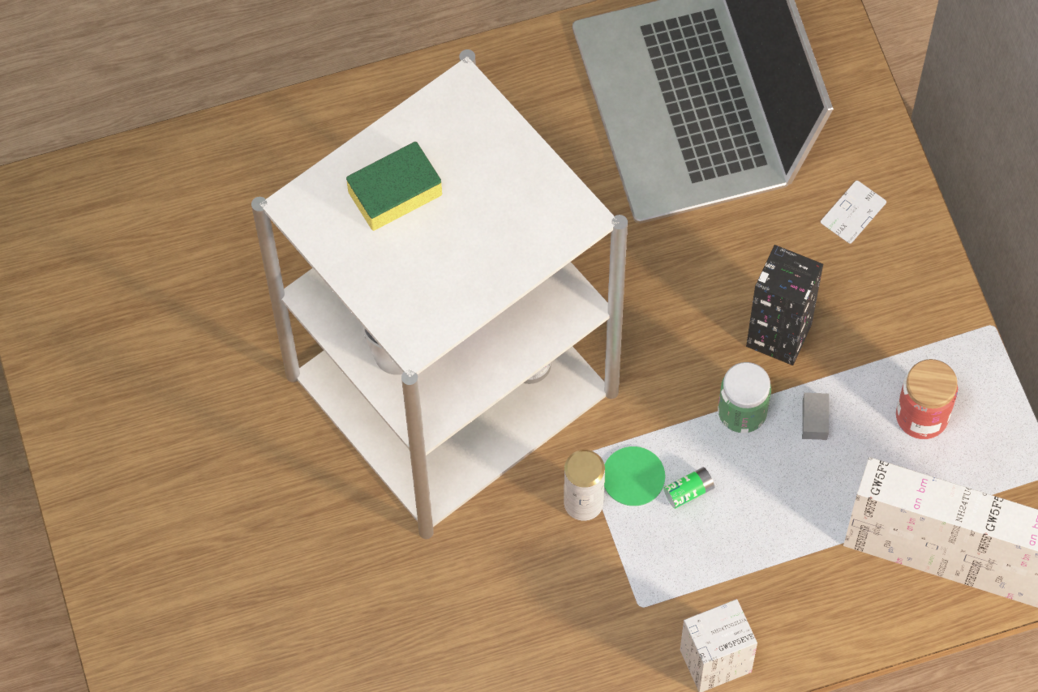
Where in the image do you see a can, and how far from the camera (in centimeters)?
(584, 484), 395.5 centimeters

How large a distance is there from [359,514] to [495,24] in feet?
4.567

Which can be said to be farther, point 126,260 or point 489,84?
point 126,260

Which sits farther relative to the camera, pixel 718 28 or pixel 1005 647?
pixel 1005 647

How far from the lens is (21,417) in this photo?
163.16 inches

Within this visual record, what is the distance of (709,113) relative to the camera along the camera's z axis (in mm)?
4310

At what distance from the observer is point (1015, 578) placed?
3.953 m

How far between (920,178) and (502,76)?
0.614m

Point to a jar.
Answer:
(927, 399)

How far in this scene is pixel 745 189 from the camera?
4.261 meters

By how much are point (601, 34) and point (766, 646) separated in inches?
37.13

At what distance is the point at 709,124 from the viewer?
4302 mm

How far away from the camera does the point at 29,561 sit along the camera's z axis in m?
4.835

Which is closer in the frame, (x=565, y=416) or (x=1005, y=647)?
(x=565, y=416)

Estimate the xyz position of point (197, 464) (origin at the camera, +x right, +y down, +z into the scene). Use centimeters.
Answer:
(-43.7, 16.1, 411.4)

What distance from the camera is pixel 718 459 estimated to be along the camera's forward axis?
13.483 feet

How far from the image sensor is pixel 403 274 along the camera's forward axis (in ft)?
11.939

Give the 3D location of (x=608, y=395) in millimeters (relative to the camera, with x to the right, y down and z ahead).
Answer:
(122, 68, 4139)

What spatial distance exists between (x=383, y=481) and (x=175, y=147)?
596mm
